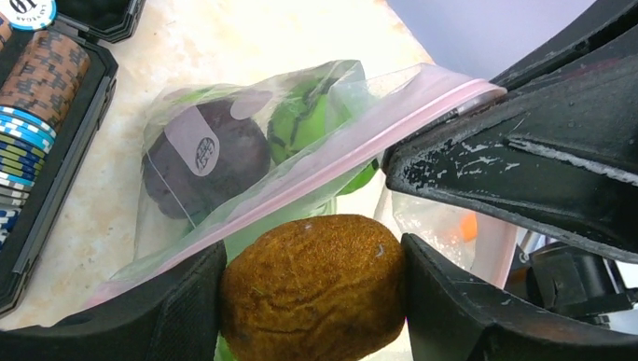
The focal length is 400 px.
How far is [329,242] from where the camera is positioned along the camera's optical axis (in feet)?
0.390

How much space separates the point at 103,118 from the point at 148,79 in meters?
0.070

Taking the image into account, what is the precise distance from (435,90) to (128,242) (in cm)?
28.5

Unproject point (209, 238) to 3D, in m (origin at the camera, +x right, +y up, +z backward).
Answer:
(-0.032, -0.017, -0.118)

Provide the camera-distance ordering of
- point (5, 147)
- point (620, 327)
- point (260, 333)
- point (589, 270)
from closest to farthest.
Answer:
point (260, 333), point (5, 147), point (589, 270), point (620, 327)

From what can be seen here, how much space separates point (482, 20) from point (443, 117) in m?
0.617

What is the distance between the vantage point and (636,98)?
0.110 m

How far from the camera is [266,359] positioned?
112 mm

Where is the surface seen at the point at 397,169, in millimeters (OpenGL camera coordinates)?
(23, 3, -120)

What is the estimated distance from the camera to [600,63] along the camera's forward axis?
4.08 inches

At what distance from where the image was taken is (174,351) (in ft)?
0.296

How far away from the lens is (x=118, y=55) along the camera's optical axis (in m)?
0.380

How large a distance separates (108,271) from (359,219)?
25.0 centimetres

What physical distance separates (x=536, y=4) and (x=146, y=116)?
21.85 inches

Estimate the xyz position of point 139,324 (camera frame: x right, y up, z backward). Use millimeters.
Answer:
(-33, -27, -73)

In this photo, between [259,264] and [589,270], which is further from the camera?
[589,270]

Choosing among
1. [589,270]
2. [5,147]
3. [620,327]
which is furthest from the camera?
[620,327]

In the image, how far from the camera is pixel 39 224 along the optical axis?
0.810 feet

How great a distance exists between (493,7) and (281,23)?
34.1 centimetres

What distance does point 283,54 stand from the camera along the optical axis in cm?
49.2

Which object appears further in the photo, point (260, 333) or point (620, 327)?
point (620, 327)

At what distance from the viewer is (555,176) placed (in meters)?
0.122

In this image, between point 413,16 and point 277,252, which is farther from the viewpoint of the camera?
point 413,16
